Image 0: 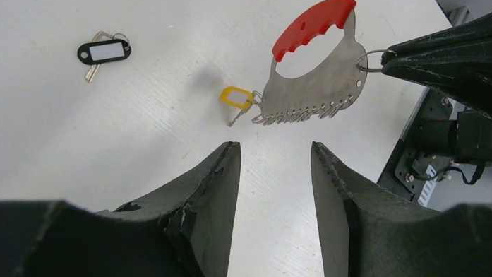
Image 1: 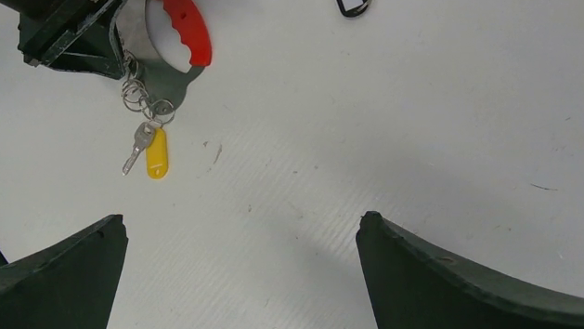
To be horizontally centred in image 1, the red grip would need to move right.
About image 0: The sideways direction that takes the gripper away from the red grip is left.
